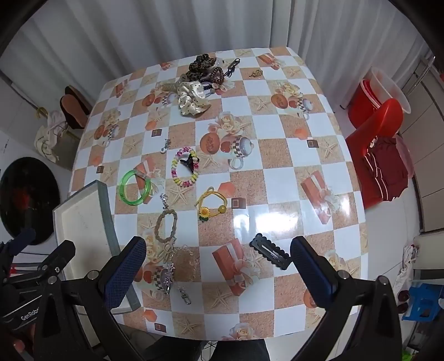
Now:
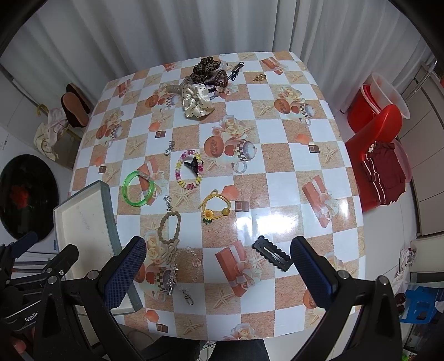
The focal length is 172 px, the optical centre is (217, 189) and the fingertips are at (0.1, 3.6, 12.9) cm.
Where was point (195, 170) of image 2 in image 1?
[191, 168]
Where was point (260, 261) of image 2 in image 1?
[258, 260]
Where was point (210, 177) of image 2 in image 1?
[206, 174]
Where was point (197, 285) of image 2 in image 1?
[194, 284]
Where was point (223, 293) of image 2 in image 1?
[221, 292]
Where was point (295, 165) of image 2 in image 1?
[293, 160]
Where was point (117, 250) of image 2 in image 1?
[114, 249]
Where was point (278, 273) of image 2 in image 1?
[277, 272]
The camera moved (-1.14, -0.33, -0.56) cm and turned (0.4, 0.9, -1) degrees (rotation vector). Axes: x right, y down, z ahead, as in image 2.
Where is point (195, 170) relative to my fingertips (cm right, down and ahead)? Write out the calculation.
In image 1: (191, 168)
Lens distortion: small
With the camera's turn undone = (191, 168) rotated by (-0.4, -0.9, 1) degrees = (189, 169)
Shift in x = 189 - 195 = -6 px, too small to triangulate
Depth by eye ≈ 32.0 cm
Right of the camera = (x - centre x) · depth / focal length = (195 - 217) · 32.0 / 172 = -4.1 cm
Down from the camera = (y - centre y) · depth / focal length = (170 - 189) · 32.0 / 172 = -3.5 cm
From the fingertips = (right, down, depth) - fingertips = (-4.1, -3.5, 32.0) - (0.1, 3.6, 12.9) = (-4.2, -7.1, 19.1) cm
Would closing now pinch that exact spot? no
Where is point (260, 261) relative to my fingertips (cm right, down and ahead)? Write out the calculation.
In image 1: (258, 260)
Lens distortion: small
With the camera's turn undone = (258, 260) rotated by (-0.4, -0.9, 1) degrees = (254, 262)
Shift in x = 254 - 260 = -6 px, too small to triangulate
Depth by eye ≈ 27.7 cm
Right of the camera ≈ 7.5 cm
Down from the camera ≈ 12.7 cm
From the fingertips = (right, down, depth) - fingertips = (7.5, 12.7, 27.7) - (0.1, 3.6, 12.9) = (7.4, 9.1, 14.8) cm
Would closing now pinch that exact spot? no
